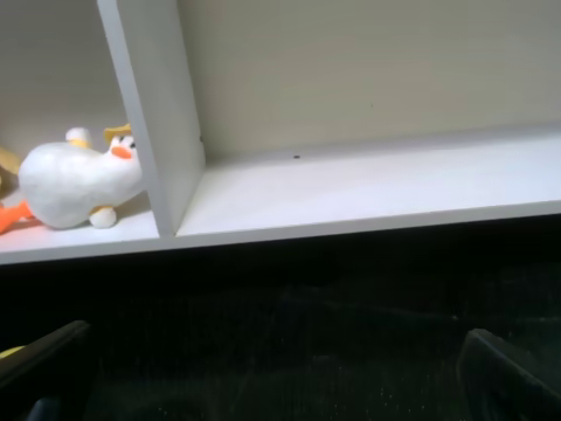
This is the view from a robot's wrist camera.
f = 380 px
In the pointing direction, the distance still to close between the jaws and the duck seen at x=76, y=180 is 0.216 m.
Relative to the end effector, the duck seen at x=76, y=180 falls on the left.
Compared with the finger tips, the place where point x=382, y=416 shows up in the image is lower.
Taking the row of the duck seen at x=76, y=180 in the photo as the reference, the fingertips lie below it.
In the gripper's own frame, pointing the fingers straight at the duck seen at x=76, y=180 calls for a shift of 0.172 m left and 0.052 m down.
